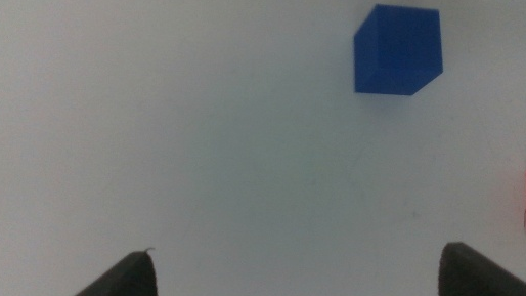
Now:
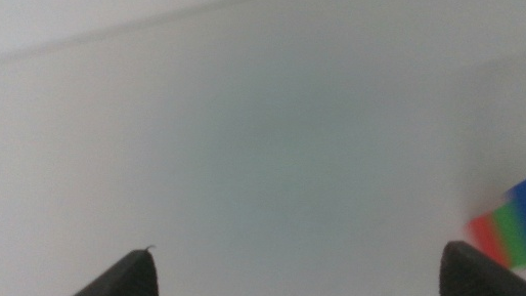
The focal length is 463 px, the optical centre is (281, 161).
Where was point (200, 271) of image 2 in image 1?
[220, 103]
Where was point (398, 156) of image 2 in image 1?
[480, 71]
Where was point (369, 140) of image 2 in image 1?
[456, 42]
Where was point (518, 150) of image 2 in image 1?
out of view
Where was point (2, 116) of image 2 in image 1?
out of view
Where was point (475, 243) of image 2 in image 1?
out of view
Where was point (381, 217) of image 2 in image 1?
[440, 127]
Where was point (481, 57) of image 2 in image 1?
out of view
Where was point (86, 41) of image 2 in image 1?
out of view
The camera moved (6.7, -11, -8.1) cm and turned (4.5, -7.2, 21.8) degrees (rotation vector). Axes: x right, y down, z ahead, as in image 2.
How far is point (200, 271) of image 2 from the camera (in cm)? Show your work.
Same point in image 1: (220, 103)
Lens distortion: small
Without the rotation = (220, 103) rotated by (-4.5, 7.2, -21.8) degrees = (267, 155)
Shift in y = 155 - 271 = -116 px
Pixels from centre = 155 - 161 = -6 px
Depth = (focal length * move down - pixels from centre * move ahead) / shift = (463 * (-11) - (-6) * (-8.1)) / (-116) = (-5093 - 48.6) / (-116) = -5141.6 / (-116) = 44.3 cm
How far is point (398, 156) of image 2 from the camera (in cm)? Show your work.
Same point in image 1: (480, 71)
Lens distortion: small
Without the rotation = (480, 71) rotated by (-4.5, 7.2, -21.8) degrees = (503, 22)
Shift in y = 22 - 156 = -134 px
Pixels from centre = 22 - 161 = -139 px
Depth = (focal length * move down - pixels from centre * move ahead) / shift = (463 * (-11) - (-139) * (-8.1)) / (-134) = (-5093 - 1125.9) / (-134) = -6218.9 / (-134) = 46.4 cm
